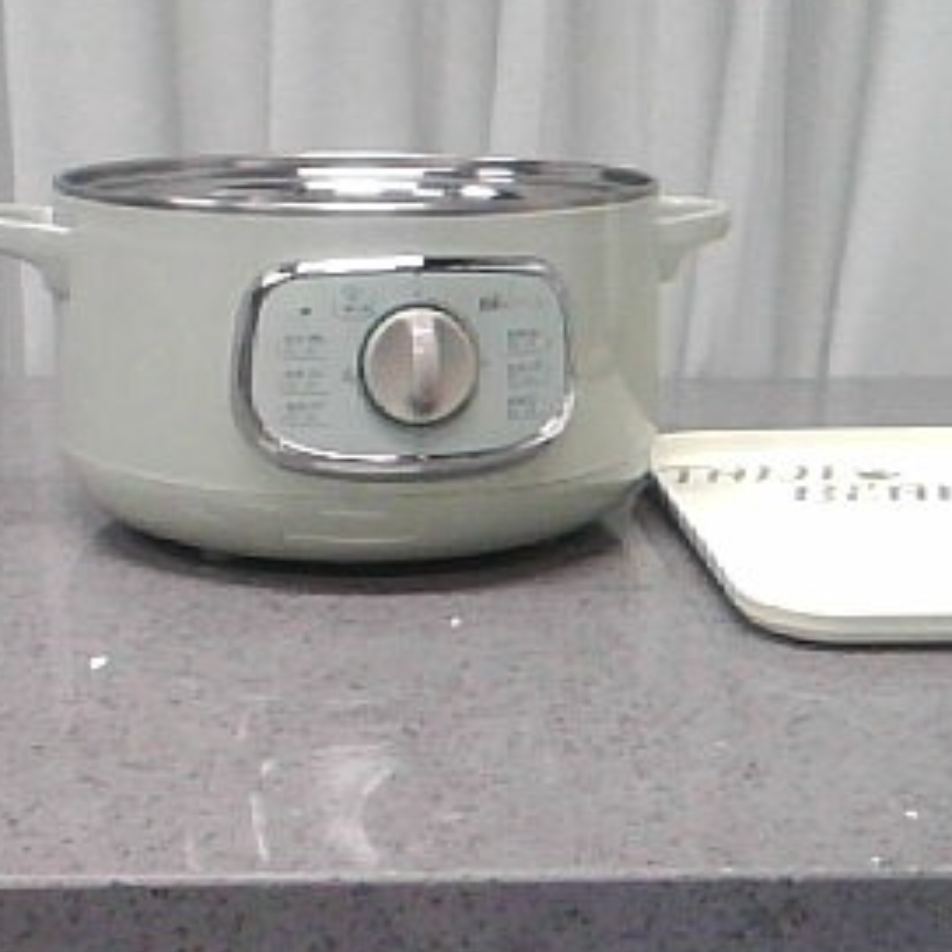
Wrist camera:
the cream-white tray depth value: 686 millimeters
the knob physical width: 40 millimeters
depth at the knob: 584 millimeters
